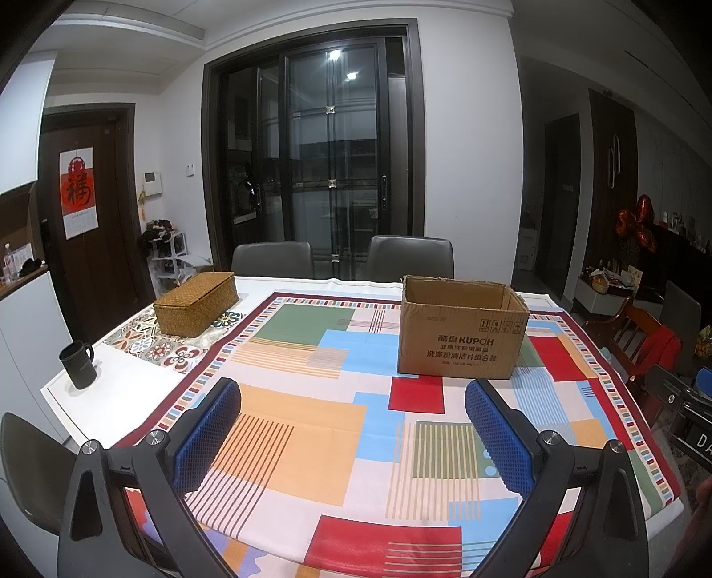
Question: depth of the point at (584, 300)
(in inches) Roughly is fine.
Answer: 73 in

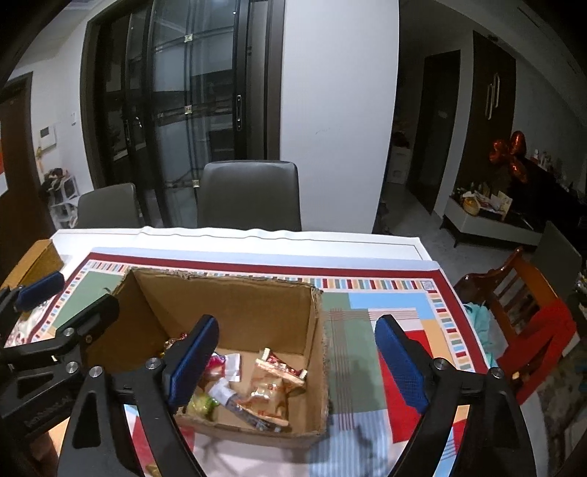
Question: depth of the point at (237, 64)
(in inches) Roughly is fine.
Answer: 35 in

